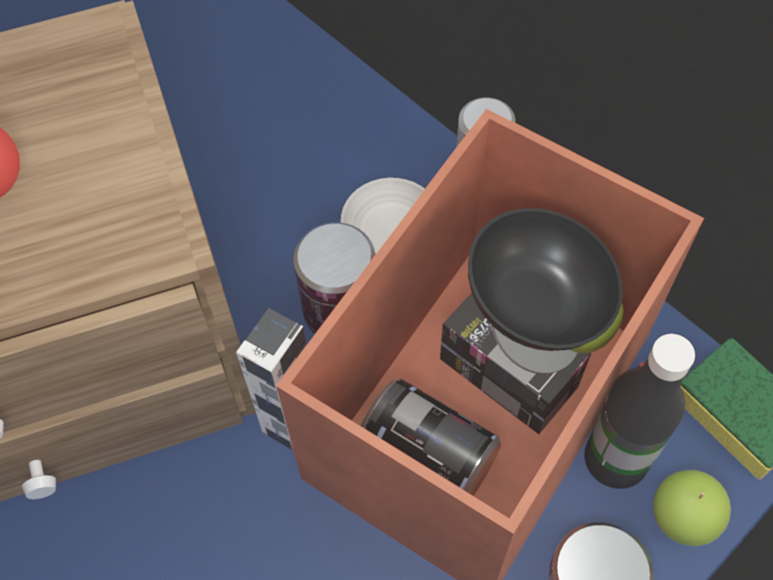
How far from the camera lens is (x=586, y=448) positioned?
96.9 cm

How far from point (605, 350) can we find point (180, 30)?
0.607 m

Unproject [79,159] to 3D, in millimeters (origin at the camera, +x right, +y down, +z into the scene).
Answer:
(-231, -98, 797)

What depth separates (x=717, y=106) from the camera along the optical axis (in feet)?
6.599

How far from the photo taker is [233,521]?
3.124 ft

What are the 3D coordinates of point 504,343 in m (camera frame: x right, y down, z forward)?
(0.101, 0.046, 0.910)

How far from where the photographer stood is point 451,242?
0.985 m

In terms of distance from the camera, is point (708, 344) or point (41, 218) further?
point (708, 344)

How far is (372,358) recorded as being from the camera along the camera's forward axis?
0.945 metres

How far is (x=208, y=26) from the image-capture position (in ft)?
4.018

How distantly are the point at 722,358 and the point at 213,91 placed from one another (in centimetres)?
61.1

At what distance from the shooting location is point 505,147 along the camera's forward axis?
35.66 inches

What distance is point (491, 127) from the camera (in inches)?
35.20

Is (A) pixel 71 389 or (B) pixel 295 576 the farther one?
(B) pixel 295 576

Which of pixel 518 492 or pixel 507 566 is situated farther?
pixel 518 492

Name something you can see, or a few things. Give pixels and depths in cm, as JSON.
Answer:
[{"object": "bottle", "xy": [639, 415], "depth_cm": 82.8}, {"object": "can", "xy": [432, 434], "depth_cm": 90.7}]

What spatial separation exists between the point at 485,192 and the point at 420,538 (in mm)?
319

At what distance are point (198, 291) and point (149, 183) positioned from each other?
0.137m
